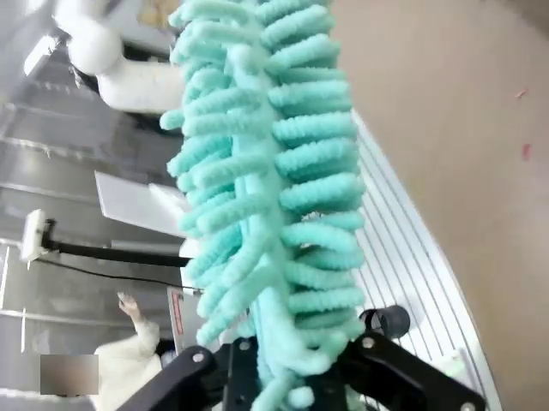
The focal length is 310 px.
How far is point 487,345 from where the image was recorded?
34.6cm

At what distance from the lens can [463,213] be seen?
0.411 m

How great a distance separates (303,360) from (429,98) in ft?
1.672

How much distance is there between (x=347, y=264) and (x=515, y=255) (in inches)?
15.47

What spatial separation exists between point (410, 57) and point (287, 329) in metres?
0.558

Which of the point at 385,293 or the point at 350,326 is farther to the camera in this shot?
the point at 385,293

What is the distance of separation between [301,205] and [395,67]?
54.4cm

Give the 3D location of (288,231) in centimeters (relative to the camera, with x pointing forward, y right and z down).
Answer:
(9.6, 0.6, 0.5)

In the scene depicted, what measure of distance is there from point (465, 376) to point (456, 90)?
445 millimetres

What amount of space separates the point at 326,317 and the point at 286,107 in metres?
0.071

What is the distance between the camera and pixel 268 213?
3.79 inches

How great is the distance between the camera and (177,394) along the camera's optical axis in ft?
0.271

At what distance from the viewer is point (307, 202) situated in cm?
9.7

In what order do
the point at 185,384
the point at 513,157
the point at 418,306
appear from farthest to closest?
the point at 418,306 → the point at 513,157 → the point at 185,384

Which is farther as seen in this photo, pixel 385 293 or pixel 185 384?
pixel 385 293

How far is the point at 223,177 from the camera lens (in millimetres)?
95

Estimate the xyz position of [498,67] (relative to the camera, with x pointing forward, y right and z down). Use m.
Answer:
(0.327, 0.331, -0.214)

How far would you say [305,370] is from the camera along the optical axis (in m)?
0.082

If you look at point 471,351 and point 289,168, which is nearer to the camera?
point 289,168

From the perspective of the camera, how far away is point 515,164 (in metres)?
0.331

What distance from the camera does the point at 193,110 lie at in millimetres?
98

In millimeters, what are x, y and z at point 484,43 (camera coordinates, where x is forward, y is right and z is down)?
(339, 324, -260)

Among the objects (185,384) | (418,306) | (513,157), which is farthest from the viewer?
(418,306)
